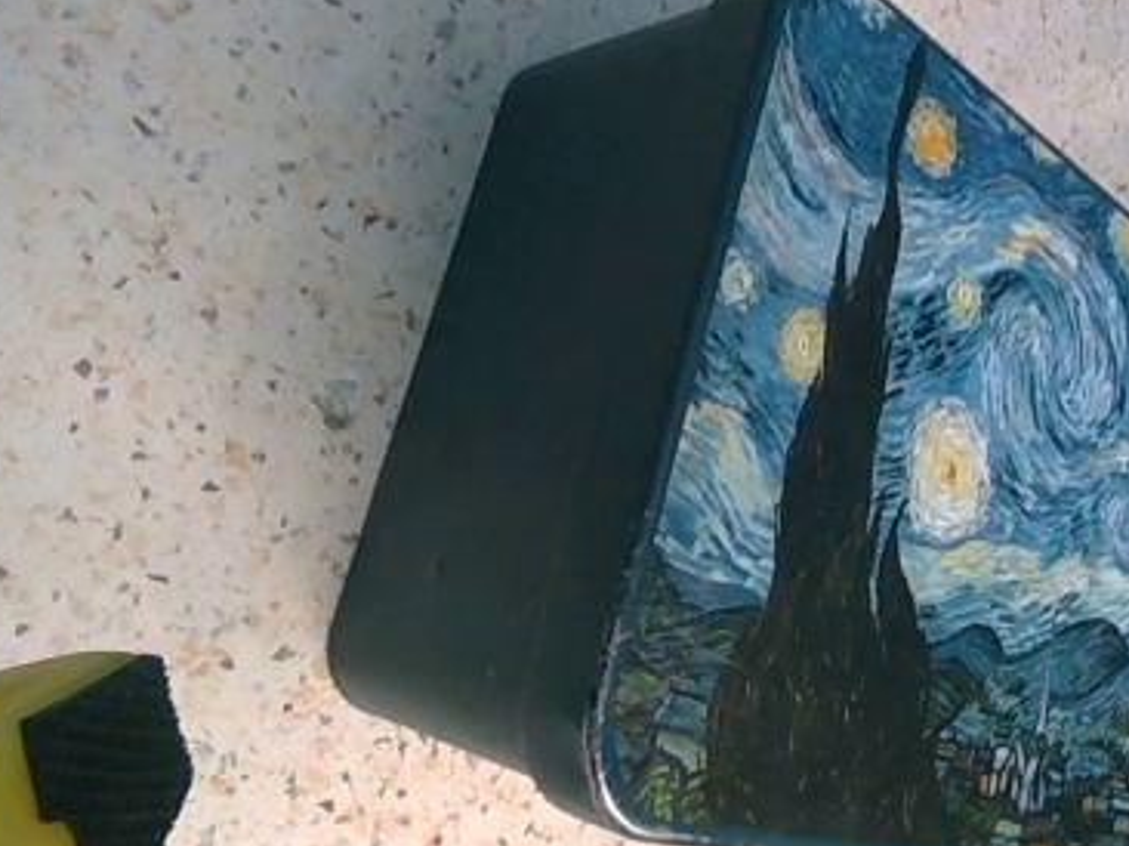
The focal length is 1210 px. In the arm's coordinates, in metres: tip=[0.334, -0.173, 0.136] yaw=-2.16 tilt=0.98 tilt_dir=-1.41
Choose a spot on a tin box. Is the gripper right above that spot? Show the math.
Tin box: pixel (960, 436)
Going straight down, the gripper lands at: (150, 583)
Offset right in the picture ~ 0.100 m
Offset up in the picture ~ 0.023 m
Picture right, in the arm's axes = (cos(yaw), sin(yaw)) = (cos(-2.16), sin(-2.16)) = (-0.556, -0.831)
Picture up, in the arm's axes = (-sin(yaw), cos(yaw)) = (0.831, -0.556)
Move = offset right * picture right + offset up * picture up = 0.100 * (-0.556, -0.831) + 0.023 * (0.831, -0.556) = (-0.036, -0.096) m
New position = tip + move = (0.334, -0.173) + (-0.036, -0.096) = (0.298, -0.269) m
Distance to move = sqrt((-0.036)**2 + (-0.096)**2) = 0.103 m
Lined up (within 0.02 m)? 0.103 >= 0.02, so no
